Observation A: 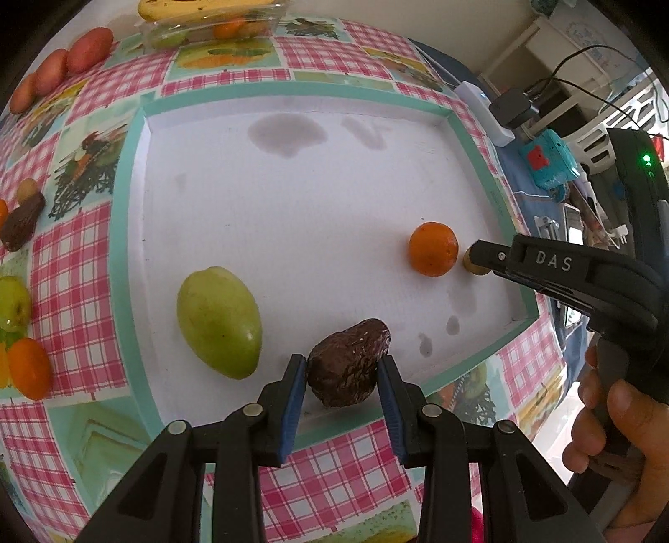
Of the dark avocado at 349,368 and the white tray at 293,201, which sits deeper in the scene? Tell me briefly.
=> The white tray.
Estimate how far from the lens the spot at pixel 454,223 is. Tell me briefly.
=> Somewhere near 7.8 inches.
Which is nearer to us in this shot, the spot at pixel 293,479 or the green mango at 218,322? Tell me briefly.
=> The closer one is the green mango at 218,322.
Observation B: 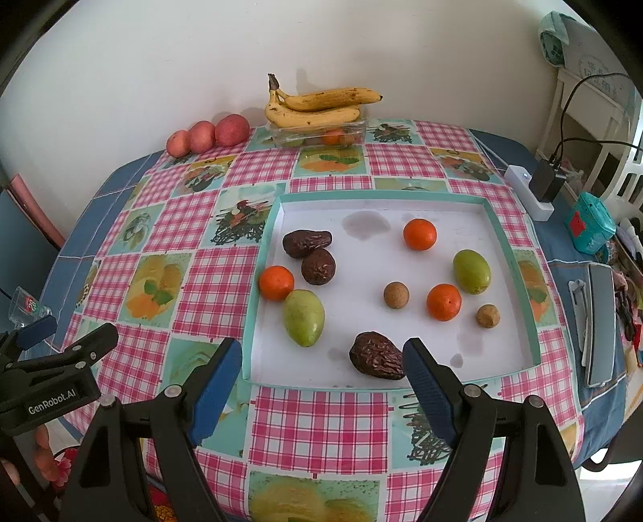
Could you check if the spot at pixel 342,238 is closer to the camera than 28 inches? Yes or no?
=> yes
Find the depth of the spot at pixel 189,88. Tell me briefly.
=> Its depth is about 16.0 inches.
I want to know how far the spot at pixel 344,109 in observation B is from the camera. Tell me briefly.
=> 14.3 inches, roughly.
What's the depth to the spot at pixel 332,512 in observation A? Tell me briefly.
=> I'd estimate 4.7 inches.
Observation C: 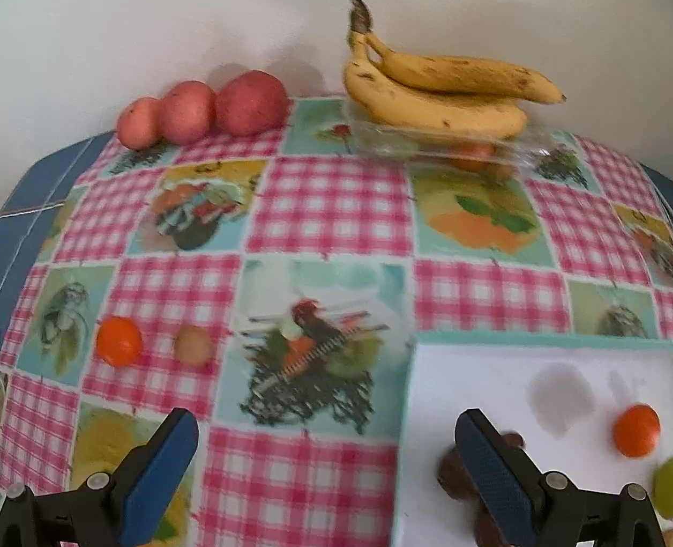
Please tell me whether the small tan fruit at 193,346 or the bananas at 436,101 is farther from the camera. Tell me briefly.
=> It's the bananas.
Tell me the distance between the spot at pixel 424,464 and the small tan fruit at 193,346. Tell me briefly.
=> Close to 6.1 inches.
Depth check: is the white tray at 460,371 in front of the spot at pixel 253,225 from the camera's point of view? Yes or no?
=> yes
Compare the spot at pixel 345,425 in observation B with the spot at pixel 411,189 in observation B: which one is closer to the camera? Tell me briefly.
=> Should be the spot at pixel 345,425 in observation B.
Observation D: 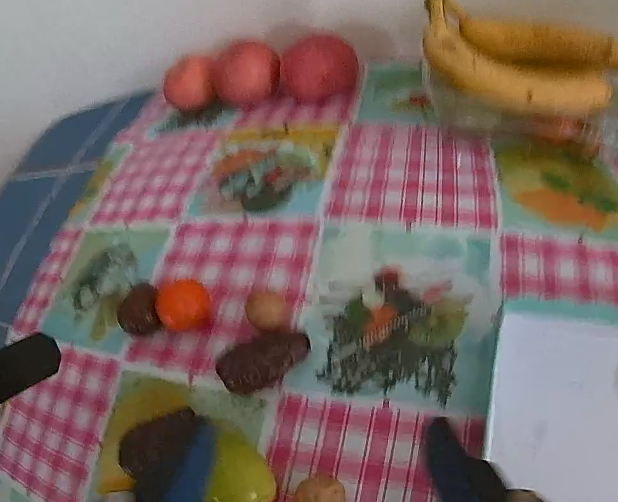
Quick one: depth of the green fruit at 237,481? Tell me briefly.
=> Somewhere near 6.3 inches.
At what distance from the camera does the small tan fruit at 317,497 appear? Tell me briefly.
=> It's about 6.2 inches away.
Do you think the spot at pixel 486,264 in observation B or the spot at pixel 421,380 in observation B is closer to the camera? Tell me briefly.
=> Pretty sure it's the spot at pixel 421,380 in observation B.
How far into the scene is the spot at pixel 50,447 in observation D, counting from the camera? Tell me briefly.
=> Approximately 8.6 inches.
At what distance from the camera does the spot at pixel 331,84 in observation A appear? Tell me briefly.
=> I'd estimate 6.0 inches.
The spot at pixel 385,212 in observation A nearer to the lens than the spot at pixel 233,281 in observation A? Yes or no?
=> no
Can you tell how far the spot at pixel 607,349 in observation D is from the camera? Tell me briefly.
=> Estimated at 7.1 inches.
